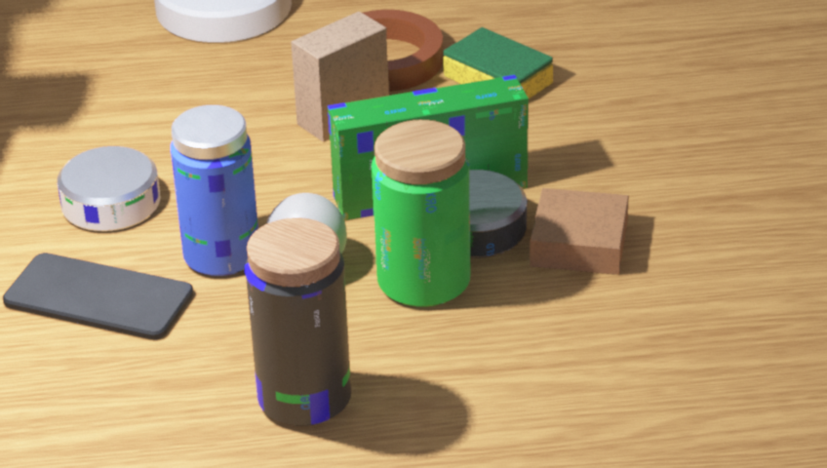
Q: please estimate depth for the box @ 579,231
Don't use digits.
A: One hundred sixty-five centimetres
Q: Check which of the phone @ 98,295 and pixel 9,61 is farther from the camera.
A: Pixel 9,61
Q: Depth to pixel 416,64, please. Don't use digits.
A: One hundred eighty-seven centimetres
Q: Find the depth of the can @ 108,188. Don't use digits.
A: One hundred seventy centimetres
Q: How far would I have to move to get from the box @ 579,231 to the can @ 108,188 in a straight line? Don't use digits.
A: Forty centimetres
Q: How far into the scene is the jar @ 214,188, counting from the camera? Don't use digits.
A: One hundred sixty centimetres
